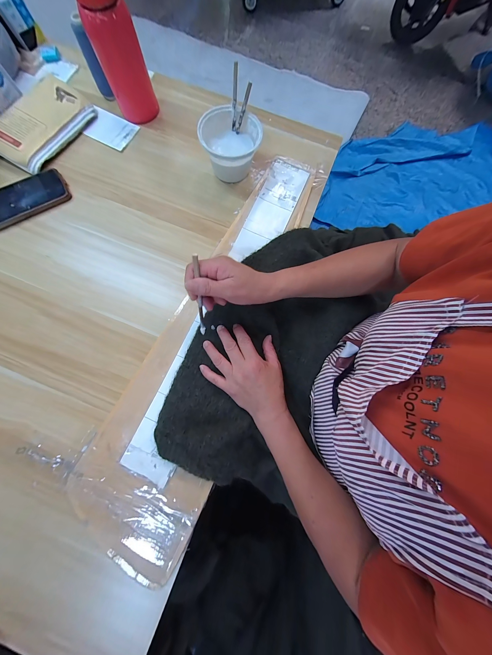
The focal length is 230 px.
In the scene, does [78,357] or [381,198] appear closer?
[78,357]

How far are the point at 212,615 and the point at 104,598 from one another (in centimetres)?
51.5

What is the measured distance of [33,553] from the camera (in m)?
0.31

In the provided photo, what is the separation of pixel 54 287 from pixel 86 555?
418mm

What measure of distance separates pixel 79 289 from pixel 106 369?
15.6 centimetres

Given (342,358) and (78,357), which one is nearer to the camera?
(342,358)

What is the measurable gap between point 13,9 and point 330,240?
1.05m

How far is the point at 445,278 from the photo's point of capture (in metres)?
0.24

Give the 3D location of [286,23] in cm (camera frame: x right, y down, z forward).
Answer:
(25.1, -190.1, 140.7)

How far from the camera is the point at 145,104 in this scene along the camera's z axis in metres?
0.46

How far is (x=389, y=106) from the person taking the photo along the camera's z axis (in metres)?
1.46

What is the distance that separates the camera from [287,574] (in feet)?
1.99

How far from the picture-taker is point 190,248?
426 mm

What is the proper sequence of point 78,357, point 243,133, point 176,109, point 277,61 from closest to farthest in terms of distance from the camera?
point 78,357 < point 243,133 < point 176,109 < point 277,61

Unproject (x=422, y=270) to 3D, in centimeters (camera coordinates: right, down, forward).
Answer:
(23.1, -7.4, 29.4)

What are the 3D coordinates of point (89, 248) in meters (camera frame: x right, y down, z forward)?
(-0.294, -0.148, 0.423)

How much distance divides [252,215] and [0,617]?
708 millimetres

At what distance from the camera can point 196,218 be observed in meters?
0.44

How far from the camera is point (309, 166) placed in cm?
46.8

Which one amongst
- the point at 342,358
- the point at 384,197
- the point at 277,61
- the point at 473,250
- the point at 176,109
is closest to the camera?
the point at 473,250

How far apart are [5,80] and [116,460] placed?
0.76 meters

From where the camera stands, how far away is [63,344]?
1.266ft

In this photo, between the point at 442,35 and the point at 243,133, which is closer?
the point at 243,133
